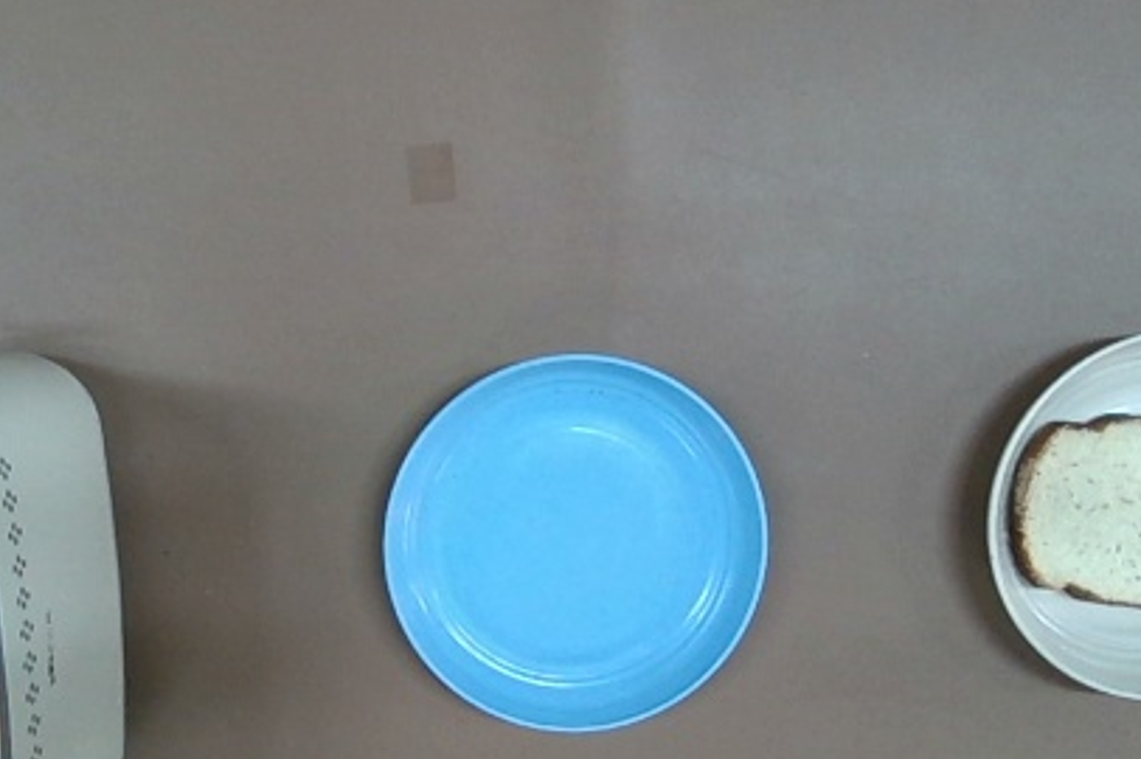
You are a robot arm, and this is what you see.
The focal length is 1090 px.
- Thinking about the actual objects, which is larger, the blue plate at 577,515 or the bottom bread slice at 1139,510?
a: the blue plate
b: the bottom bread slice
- a: the blue plate
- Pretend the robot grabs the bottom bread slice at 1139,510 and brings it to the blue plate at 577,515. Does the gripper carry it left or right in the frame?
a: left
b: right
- a: left
